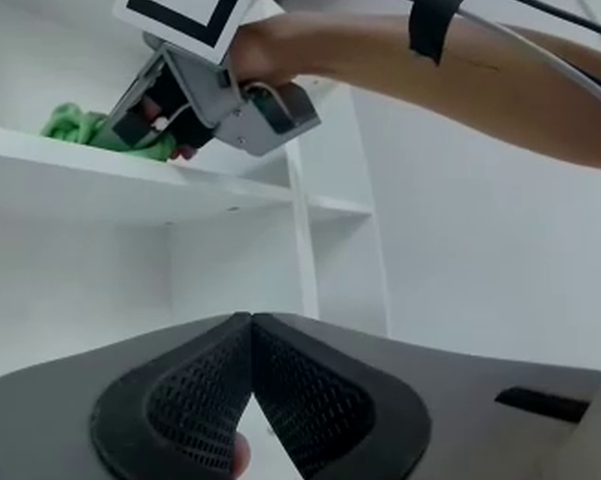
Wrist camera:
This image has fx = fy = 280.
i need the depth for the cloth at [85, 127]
152 mm.

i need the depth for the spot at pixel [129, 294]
352 mm.

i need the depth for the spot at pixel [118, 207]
224 mm.

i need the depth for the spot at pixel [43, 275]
251 mm.

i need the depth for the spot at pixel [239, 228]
336 mm.

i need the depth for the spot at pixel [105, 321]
318 mm.

